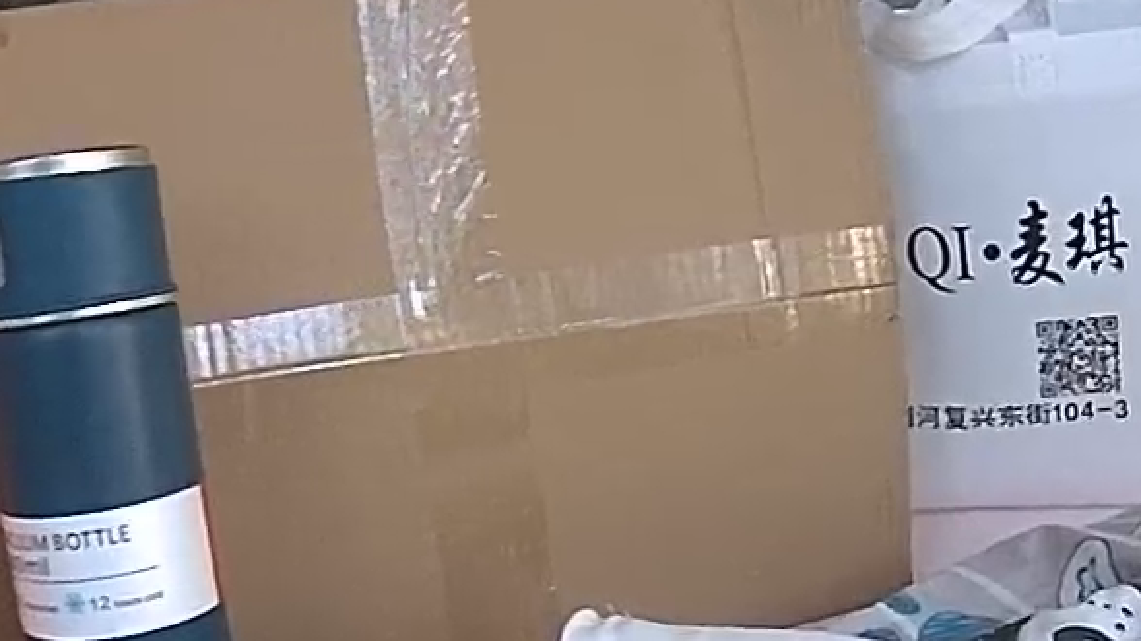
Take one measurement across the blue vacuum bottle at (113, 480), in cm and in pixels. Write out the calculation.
True size ≈ 6.3 cm
Endpoints: (1, 499), (198, 466)
Size in pixels = √((198 − 1)² + (499 − 466)²) = 200 px
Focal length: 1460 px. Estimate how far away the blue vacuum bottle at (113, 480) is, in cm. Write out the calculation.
Distance from the camera = focal length × true size ÷ size in pixels = 1460 × 6.3 ÷ 200 = 46.0 cm
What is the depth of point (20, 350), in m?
0.42
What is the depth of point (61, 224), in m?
0.42
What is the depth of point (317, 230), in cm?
53.0
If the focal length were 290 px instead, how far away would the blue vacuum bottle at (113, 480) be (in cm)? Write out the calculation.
Distance from the camera = focal length × true size ÷ size in pixels = 290 × 6.3 ÷ 200 = 9.1 cm
